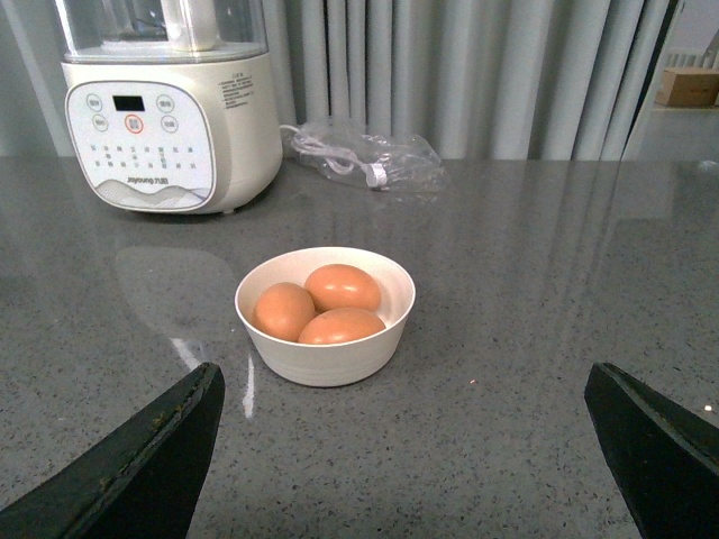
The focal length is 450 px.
Q: my fingertips and the cream-white bowl @ (326, 354), less than 100 mm apart? (yes/no)
Don't guess: give skip if it isn't shown.
A: no
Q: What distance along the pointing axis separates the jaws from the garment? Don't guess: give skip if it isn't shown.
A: skip
